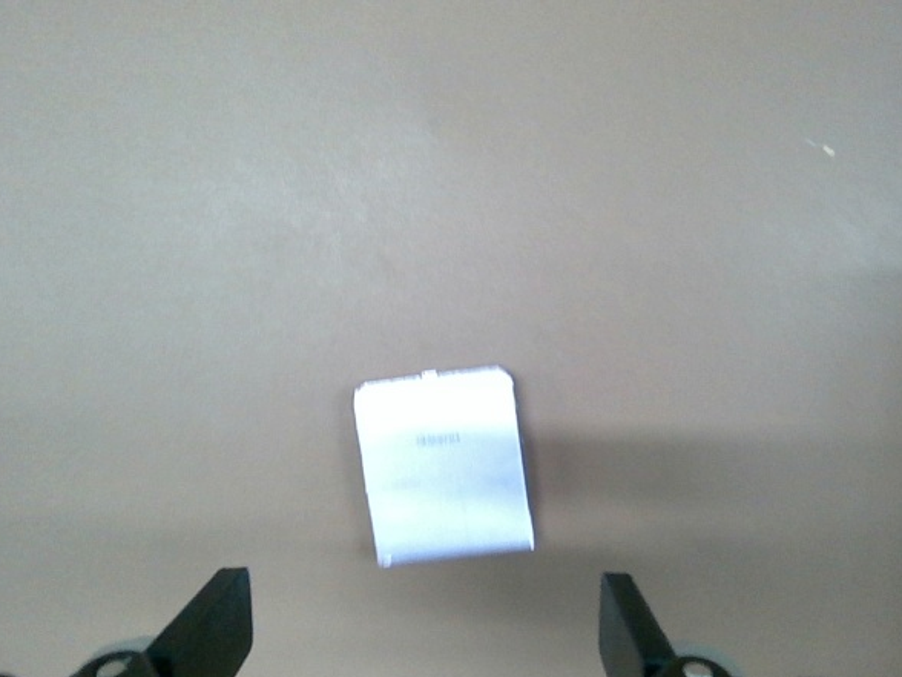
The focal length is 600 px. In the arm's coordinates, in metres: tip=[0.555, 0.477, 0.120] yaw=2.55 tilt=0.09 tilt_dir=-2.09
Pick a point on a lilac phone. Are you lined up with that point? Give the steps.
Lilac phone: pixel (442, 465)
Going straight down, the gripper lands at: (446, 493)
Error right in the picture ≈ -0.002 m
Error up in the picture ≈ 0.013 m
Picture right, in the arm's axes = (cos(yaw), sin(yaw)) = (cos(2.55), sin(2.55)) = (-0.830, 0.558)
Picture up, in the arm's axes = (-sin(yaw), cos(yaw)) = (-0.558, -0.830)
Move = error right × picture right + error up × picture up = -0.002 × (-0.830, 0.558) + 0.013 × (-0.558, -0.830) = (-0.006, -0.012) m
New position = tip + move = (0.555, 0.477) + (-0.006, -0.012) = (0.549, 0.465) m
Length of the move = √((-0.006)² + (-0.012)²) = 0.013 m
Lined up (within 0.02 m)? 0.013 < 0.02, so yes
